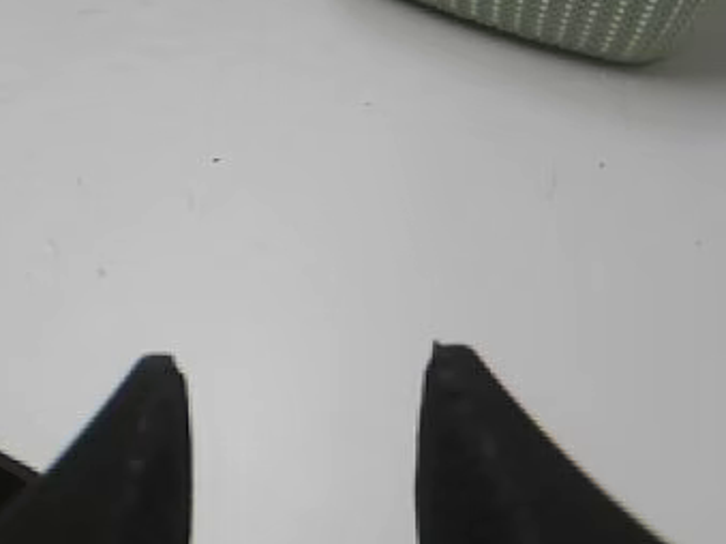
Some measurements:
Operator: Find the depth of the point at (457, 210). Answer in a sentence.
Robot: The distance from the camera to the point at (457, 210) is 433 millimetres.
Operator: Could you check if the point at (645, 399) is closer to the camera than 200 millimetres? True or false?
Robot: False
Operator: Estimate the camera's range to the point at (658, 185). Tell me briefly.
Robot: The point at (658, 185) sits 445 millimetres from the camera.
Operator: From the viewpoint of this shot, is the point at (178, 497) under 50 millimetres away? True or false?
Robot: False
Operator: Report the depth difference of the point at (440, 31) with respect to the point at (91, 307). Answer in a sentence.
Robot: The camera's distance to the point at (440, 31) is greater than its distance to the point at (91, 307) by 95 millimetres.
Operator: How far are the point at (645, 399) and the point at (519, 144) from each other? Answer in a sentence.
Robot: In the real scene, the point at (645, 399) and the point at (519, 144) are separated by 126 millimetres, point to point.
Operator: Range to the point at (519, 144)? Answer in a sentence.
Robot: Measured from the camera, the point at (519, 144) is 455 millimetres away.
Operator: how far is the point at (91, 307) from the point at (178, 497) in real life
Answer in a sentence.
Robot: The actual distance between the point at (178, 497) and the point at (91, 307) is close to 302 millimetres.
